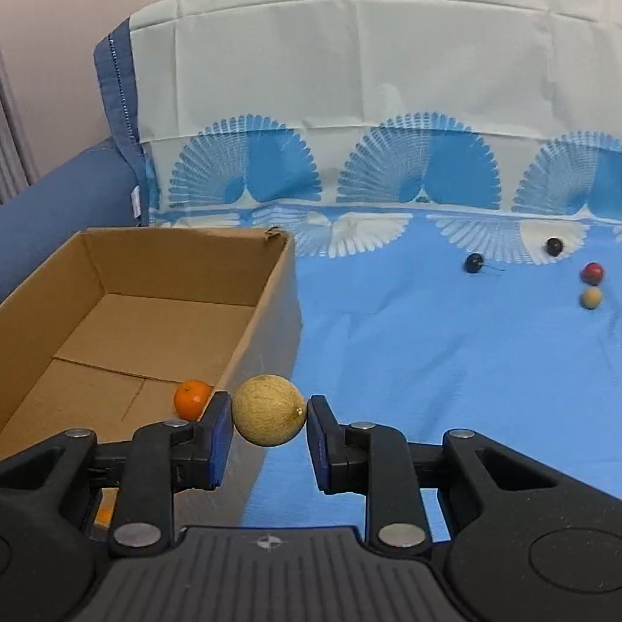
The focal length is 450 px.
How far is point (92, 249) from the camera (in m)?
0.558
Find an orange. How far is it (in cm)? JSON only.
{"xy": [193, 394], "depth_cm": 39.9}
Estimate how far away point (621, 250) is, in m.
0.548
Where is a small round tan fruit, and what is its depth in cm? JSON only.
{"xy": [266, 402], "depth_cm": 13.2}
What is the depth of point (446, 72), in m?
0.603
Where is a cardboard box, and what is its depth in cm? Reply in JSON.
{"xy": [129, 313], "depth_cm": 55.8}
